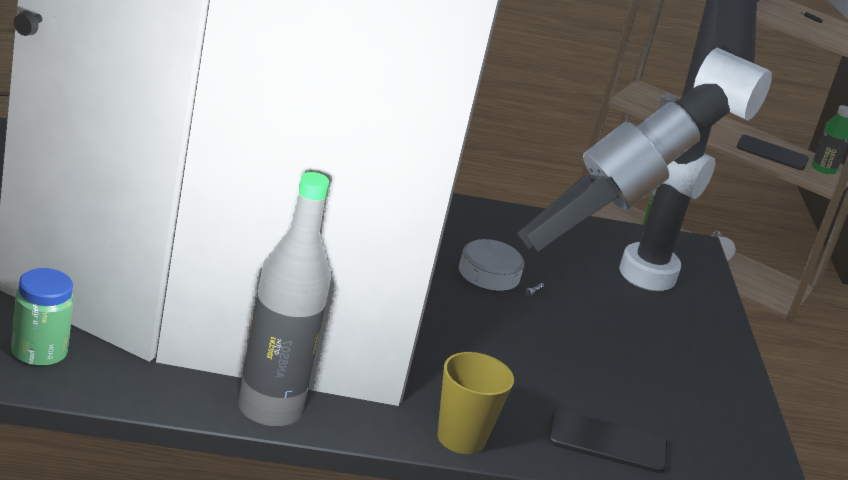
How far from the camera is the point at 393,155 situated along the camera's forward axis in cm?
177.6

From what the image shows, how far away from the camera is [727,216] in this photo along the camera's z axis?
4015mm

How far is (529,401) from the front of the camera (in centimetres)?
200.5

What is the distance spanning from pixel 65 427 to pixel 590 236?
88.8 cm

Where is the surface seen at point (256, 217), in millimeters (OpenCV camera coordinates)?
(-185, -25, 1818)

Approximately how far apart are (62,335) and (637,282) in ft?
2.73

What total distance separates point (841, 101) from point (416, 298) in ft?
7.95

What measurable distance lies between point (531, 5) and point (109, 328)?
3.21 m

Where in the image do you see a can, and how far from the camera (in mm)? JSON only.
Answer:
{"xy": [491, 265], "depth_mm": 2197}

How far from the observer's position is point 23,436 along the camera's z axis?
109.22 inches

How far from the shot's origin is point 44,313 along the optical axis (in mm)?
1823

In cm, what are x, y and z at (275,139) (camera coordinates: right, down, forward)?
(-16.0, -10.8, 176.9)

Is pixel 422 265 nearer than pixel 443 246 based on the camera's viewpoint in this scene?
Yes

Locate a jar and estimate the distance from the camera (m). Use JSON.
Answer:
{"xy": [42, 317], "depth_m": 1.826}

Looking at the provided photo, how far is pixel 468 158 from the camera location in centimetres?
399.7

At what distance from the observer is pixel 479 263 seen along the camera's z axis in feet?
7.20

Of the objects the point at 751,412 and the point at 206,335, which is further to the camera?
the point at 751,412

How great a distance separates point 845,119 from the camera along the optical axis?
353.0cm
